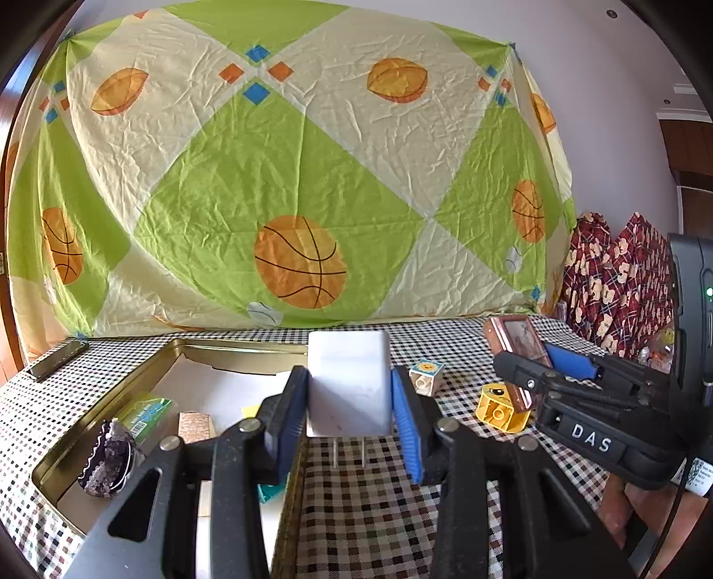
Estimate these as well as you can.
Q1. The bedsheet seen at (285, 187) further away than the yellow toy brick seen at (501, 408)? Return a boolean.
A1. True

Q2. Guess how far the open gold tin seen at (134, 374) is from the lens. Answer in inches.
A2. 8.6 in

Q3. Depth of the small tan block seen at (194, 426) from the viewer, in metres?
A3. 0.169 m

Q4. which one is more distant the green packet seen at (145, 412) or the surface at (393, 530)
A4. The green packet seen at (145, 412)

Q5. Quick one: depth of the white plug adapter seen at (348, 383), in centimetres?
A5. 11.2 cm

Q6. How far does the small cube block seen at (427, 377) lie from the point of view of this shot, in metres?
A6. 0.300 m

